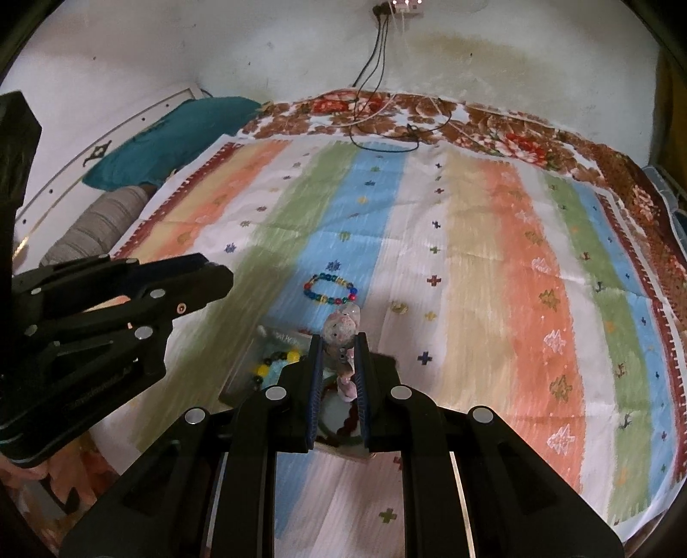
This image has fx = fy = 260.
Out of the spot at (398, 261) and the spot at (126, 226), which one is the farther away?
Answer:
spot at (126, 226)
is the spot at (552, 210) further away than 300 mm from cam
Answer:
yes
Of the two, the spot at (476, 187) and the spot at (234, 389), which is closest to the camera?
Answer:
spot at (234, 389)
